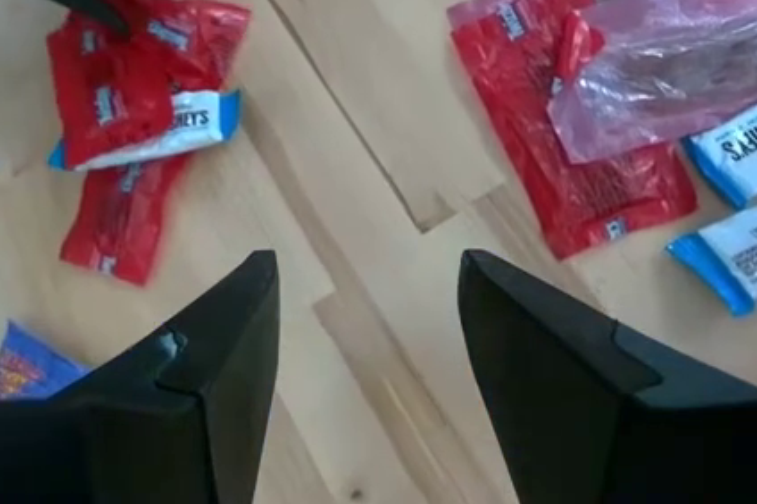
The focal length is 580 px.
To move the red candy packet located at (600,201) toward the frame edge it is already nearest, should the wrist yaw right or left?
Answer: left
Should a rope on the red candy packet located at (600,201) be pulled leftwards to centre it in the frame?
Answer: yes
